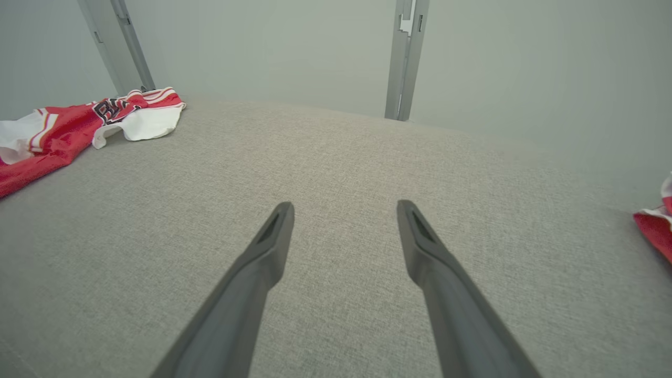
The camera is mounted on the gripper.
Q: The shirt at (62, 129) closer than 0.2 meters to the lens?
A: No.
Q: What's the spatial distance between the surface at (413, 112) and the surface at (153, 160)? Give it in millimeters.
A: 648 millimeters.
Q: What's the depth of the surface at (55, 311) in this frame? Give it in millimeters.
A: 188 millimeters.
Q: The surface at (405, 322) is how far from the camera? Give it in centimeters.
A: 16.9 centimeters.
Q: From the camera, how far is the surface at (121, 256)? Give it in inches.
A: 8.5 inches.
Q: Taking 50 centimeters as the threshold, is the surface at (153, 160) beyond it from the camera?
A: No.
